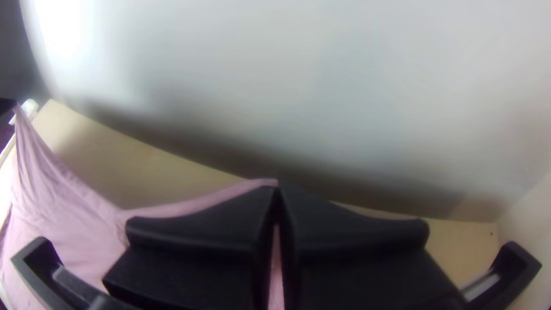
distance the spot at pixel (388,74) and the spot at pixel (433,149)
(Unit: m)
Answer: Around 0.157 meters, point to point.
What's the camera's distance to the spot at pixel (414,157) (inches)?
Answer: I'd estimate 11.9 inches.
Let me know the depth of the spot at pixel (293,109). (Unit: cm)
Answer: It's about 30.4 centimeters away.
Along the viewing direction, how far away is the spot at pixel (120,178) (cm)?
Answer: Its depth is about 27.0 centimeters.
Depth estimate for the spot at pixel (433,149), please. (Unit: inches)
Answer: I'd say 10.9 inches.
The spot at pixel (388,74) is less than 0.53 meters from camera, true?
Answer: Yes.
